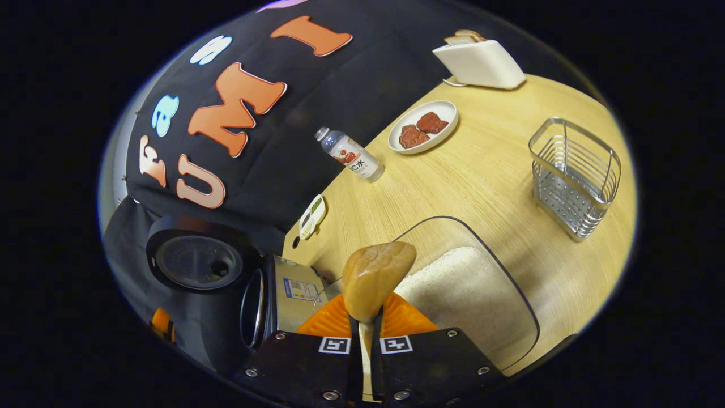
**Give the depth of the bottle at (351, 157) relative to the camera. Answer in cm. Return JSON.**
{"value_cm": 38.8}

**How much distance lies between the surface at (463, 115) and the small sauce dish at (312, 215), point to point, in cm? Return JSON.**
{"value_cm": 58.6}

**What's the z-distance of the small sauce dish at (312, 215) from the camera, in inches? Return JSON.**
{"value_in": 25.1}

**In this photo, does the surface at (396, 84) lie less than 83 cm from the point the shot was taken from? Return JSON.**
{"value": true}

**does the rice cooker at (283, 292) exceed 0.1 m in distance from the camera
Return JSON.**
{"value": true}

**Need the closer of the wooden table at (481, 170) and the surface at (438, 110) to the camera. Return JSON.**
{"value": "wooden table at (481, 170)"}

